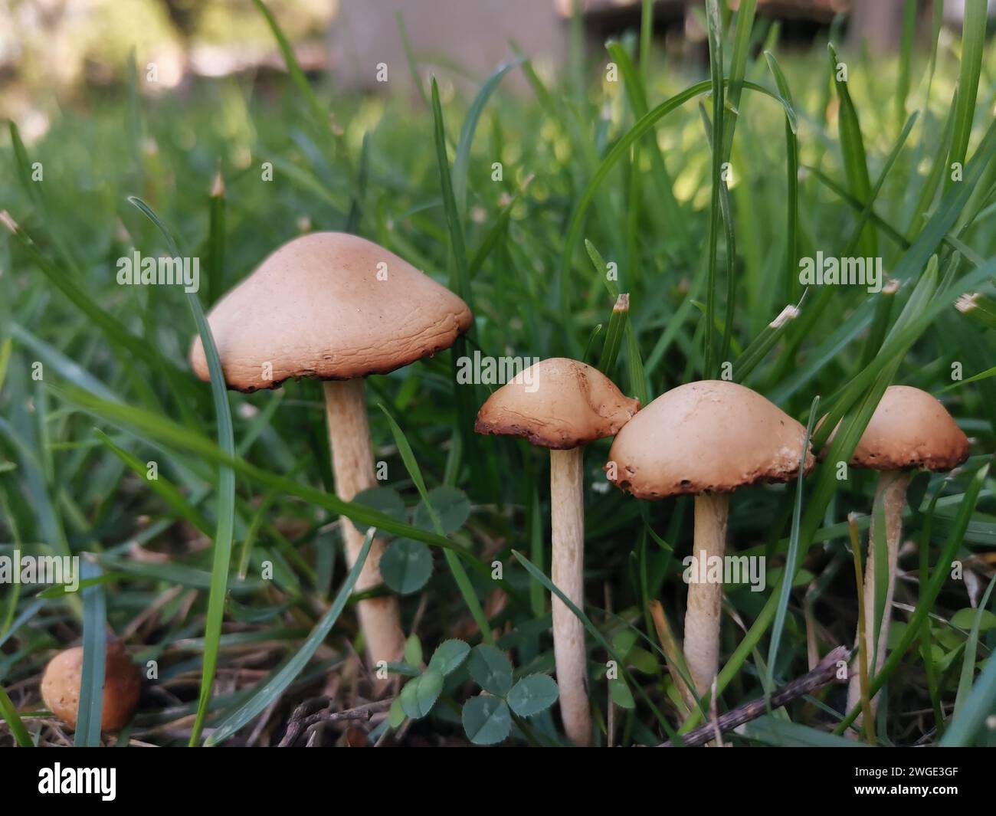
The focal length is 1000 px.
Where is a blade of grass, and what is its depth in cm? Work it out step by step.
Position in the image: (791, 555)
Edge pixels: (767, 699), (815, 397)
Size in pixels = √((815 - 767)² + (699 - 397)²) = 306 px
True size ≈ 4.3 cm
Distance from the camera = focal length · true size / size in pixels = 1000 · 4.3 / 306 = 14.1 cm
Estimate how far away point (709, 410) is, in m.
0.139
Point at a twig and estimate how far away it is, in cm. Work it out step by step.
Position in the image: (777, 699)
Edge pixels: (661, 747), (849, 657)
Size in pixels = √((849 - 661)² + (747 - 657)²) = 208 px
True size ≈ 3.0 cm
Distance from the camera = focal length · true size / size in pixels = 1000 · 3.0 / 208 = 14.4 cm
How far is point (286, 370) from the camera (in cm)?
15.0
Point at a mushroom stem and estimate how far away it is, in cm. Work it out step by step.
Position in the image: (571, 588)
Edge pixels: (565, 450), (580, 746)
Size in pixels = √((580 - 565)² + (746 - 450)²) = 296 px
True size ≈ 4.7 cm
Distance from the camera = focal length · true size / size in pixels = 1000 · 4.7 / 296 = 15.9 cm
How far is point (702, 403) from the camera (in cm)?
14.0
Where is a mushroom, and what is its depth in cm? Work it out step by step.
Position in the image: (337, 345)
Edge pixels: (316, 232), (388, 660)
Size in pixels = √((388 - 316)² + (660 - 232)²) = 434 px
True size ≈ 6.8 cm
Distance from the camera = focal length · true size / size in pixels = 1000 · 6.8 / 434 = 15.7 cm
